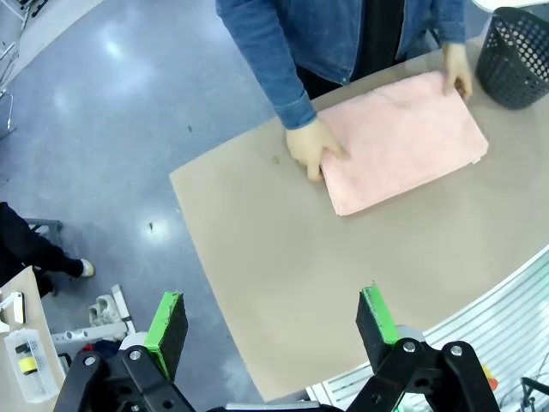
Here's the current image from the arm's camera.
Check whether the distance from the camera to the spot at (100, 336) is below 25 inches. Return a boolean.
false
Any idea how far the tan table at pixel (283, 258) is from the spot at (100, 336)?
43.8 inches
Please compare the spot at (93, 243) and the spot at (494, 39) and say which is nearer to the camera.
the spot at (494, 39)
Depth ordering question: the spot at (432, 242) in front of the spot at (148, 36) relative to the camera? Return a boolean.
true
Can you tell how far the tan table at pixel (283, 258) is from the camera?
26.2 inches
Judging from the image, how far is the spot at (470, 43) from the spot at (88, 266)?
84.2 inches
